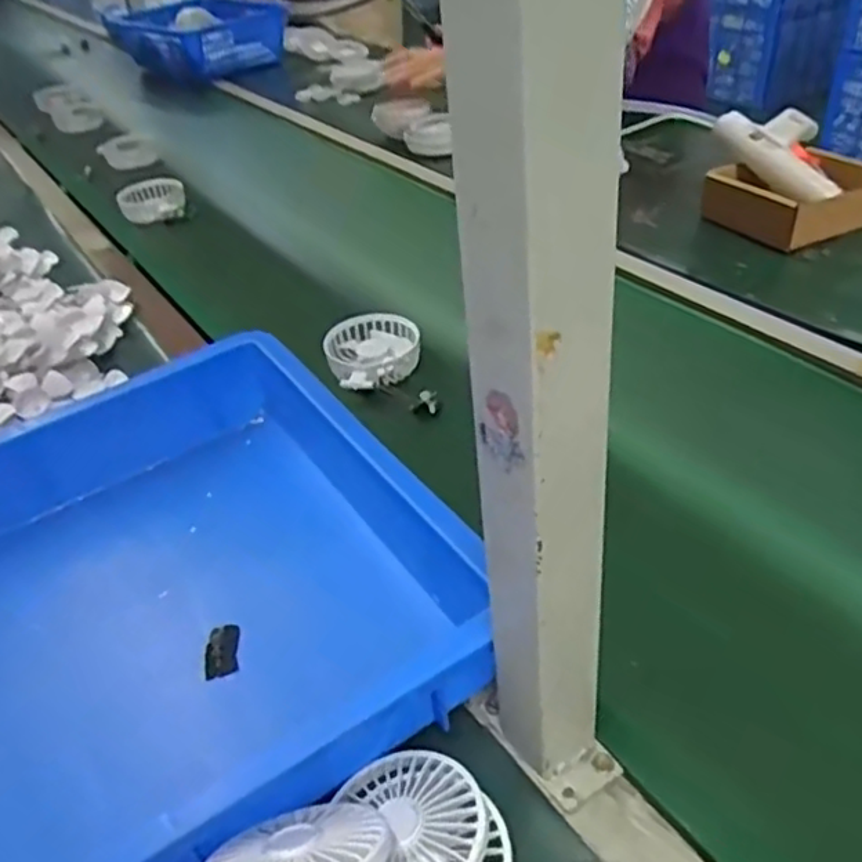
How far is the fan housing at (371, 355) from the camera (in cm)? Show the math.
Edge pixels: (322, 349), (421, 349)
Real size ≈ 9.6 cm
Size in pixels = 421 − 322 = 99 px
Focal length ≈ 790 px
Depth = focal length × real size ÷ size in pixels = 790 × 9.6 ÷ 99 = 76.6 cm
